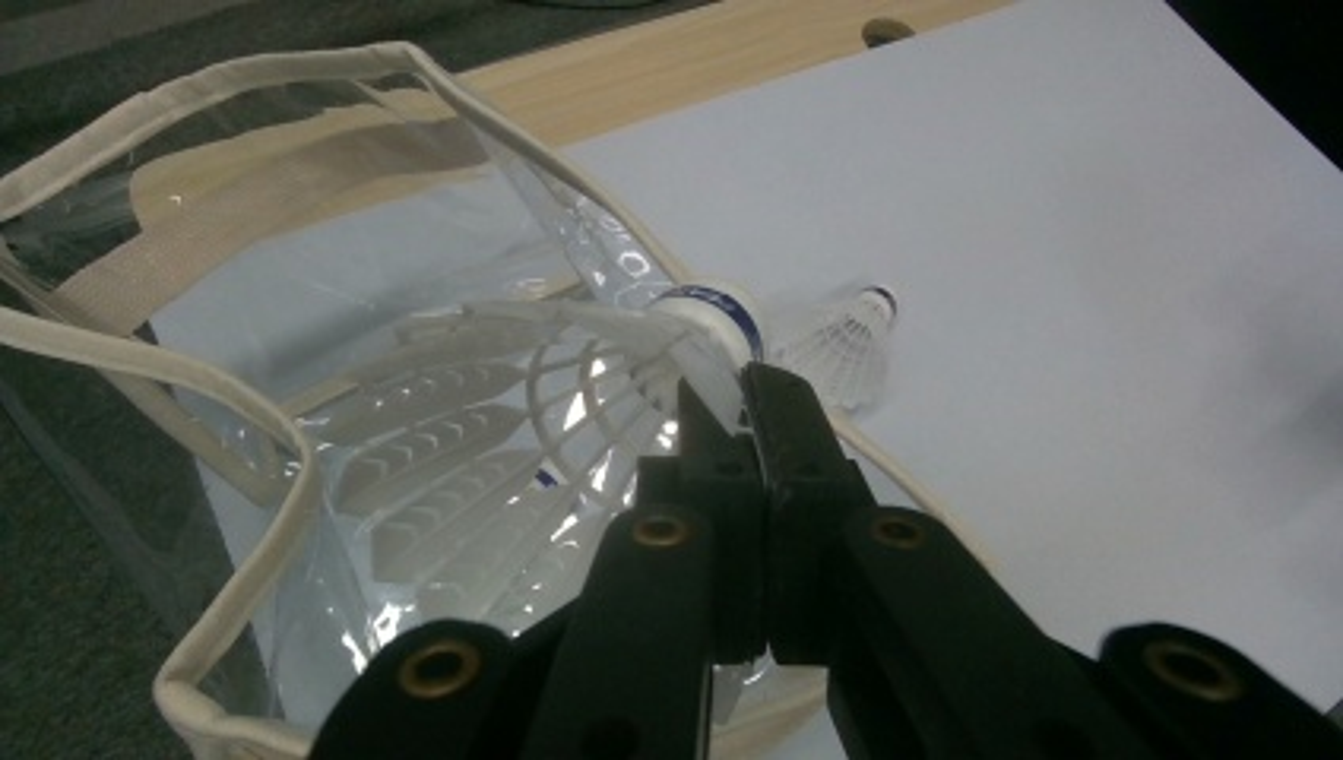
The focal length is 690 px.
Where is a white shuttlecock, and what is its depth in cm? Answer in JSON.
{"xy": [831, 349], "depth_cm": 40.8}
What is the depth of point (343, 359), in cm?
36.1
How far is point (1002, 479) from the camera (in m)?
0.392
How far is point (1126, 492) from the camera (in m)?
0.401
